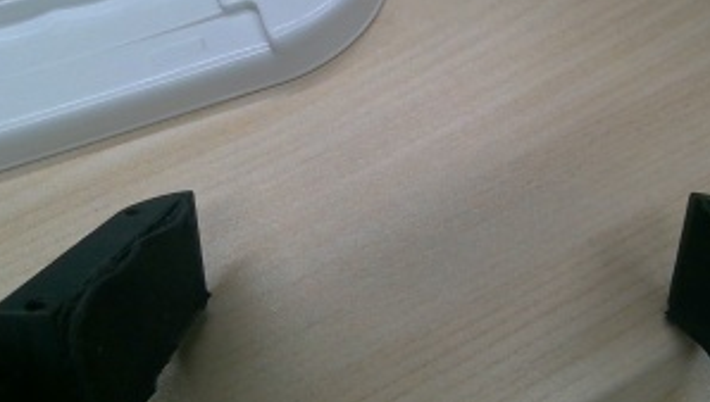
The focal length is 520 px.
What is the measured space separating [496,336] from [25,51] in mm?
123

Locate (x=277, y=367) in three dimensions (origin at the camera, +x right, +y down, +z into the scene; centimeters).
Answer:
(-1.4, 3.0, 9.5)

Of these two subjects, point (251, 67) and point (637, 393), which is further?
point (251, 67)

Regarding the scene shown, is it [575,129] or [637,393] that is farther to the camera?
[575,129]

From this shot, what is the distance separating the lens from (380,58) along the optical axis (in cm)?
12.5

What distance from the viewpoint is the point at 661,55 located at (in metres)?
0.12

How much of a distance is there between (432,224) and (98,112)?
0.07m

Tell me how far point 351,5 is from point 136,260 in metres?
0.08

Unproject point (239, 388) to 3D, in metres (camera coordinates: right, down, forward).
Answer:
(-0.020, 0.034, 0.094)

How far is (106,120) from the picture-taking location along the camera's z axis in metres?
0.12

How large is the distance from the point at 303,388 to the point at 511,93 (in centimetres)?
7.8

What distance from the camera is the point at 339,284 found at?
0.10 m

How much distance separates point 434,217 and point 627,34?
0.233 ft

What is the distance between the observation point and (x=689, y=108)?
0.11 metres

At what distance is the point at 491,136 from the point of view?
11.4 cm

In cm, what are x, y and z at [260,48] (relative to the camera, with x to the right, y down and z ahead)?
(-2.1, -3.4, 11.5)

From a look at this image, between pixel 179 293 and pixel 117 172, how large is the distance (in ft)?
0.15

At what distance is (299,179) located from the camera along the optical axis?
11.2 centimetres

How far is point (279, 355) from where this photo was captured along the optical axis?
0.316ft

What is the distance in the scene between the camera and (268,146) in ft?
0.38
